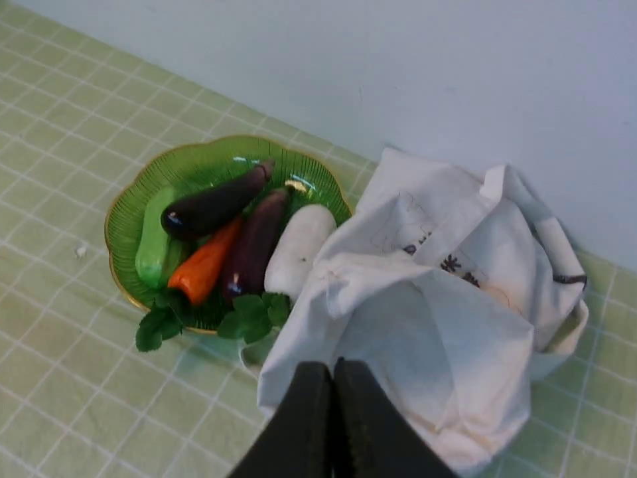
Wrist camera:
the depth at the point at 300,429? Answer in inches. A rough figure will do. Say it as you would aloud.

three inches

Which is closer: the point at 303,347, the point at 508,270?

the point at 303,347

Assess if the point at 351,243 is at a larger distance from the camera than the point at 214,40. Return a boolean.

false

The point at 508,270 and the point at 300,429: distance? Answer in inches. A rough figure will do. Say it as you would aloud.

twenty-one inches

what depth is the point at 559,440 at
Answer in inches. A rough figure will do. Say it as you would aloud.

twenty-one inches

